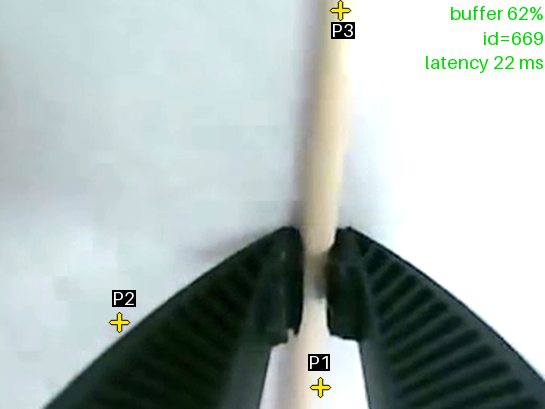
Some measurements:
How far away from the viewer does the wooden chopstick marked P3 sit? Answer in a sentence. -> I'd estimate 11.8 centimeters.
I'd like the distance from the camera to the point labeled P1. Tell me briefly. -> Roughly 15.8 centimeters from the viewpoint.
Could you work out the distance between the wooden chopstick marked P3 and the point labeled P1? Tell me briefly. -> Best guess: 8.3 centimeters.
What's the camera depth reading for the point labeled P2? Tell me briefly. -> Approximately 15.7 centimeters.
